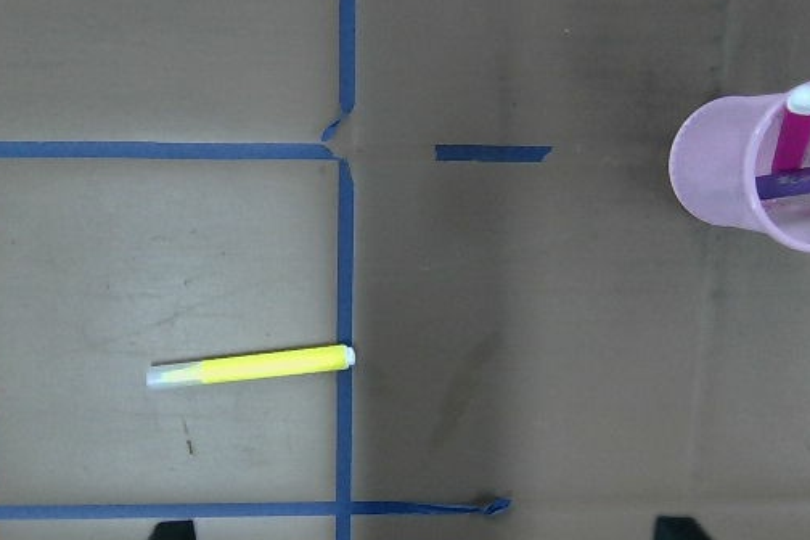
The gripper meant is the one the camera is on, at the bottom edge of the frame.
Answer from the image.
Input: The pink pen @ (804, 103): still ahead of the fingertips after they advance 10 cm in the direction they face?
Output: yes
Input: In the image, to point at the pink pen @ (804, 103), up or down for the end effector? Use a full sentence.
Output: In image space, the end effector points at the pink pen @ (804, 103) after moving up.
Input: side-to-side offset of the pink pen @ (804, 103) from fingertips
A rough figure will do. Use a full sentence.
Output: Lining my fingers up with the pink pen @ (804, 103) takes a sideways move of 20 cm to the right.
